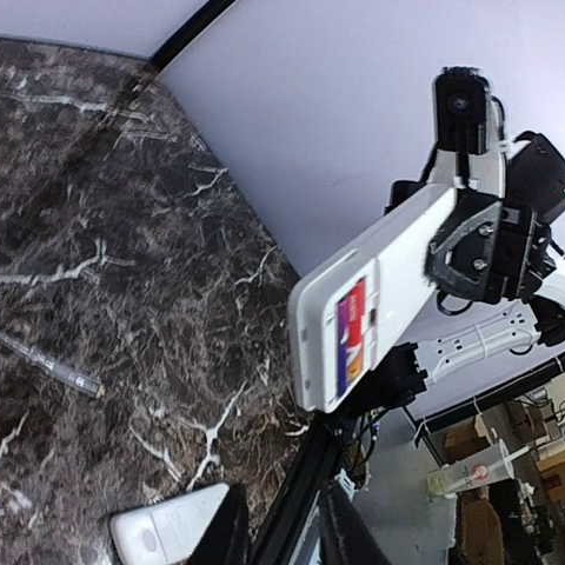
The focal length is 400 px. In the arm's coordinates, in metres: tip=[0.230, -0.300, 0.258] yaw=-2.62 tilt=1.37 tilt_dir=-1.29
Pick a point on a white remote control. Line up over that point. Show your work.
White remote control: at (159, 534)
Spot straight below the gripper: (14, 537)
Gap right in the image ≈ 0.111 m
Gap up in the image ≈ 0.037 m
Image right, in the arm's axes = (cos(yaw), sin(yaw)) = (cos(-2.62), sin(-2.62)) = (-0.867, -0.498)
Image up, in the arm's axes = (-sin(yaw), cos(yaw)) = (0.498, -0.867)
Move = gap right × image right + gap up × image up = 0.111 × (-0.867, -0.498) + 0.037 × (0.498, -0.867) = (-0.078, -0.087) m
Goal = tip + move = (0.230, -0.300) + (-0.078, -0.087) = (0.152, -0.387) m
Length of the move = √((-0.078)² + (-0.087)²) = 0.117 m
Lined up before moving (within 0.02 m)? 0.117 ≥ 0.02, so no
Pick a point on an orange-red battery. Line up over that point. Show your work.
Orange-red battery: at (354, 347)
Spot straight below the gripper: (14, 537)
Gap right in the image ≈ 0.025 m
Gap up in the image ≈ 0.058 m
Image right, in the arm's axes = (cos(yaw), sin(yaw)) = (cos(-2.62), sin(-2.62)) = (-0.867, -0.498)
Image up, in the arm's axes = (-sin(yaw), cos(yaw)) = (0.498, -0.867)
Move = gap right × image right + gap up × image up = 0.025 × (-0.867, -0.498) + 0.058 × (0.498, -0.867) = (0.007, -0.063) m
Goal = tip + move = (0.230, -0.300) + (0.007, -0.063) = (0.237, -0.363) m
Length of the move = √(0.007² + (-0.063)²) = 0.063 m
Lined up before moving (within 0.02 m)? 0.063 ≥ 0.02, so no
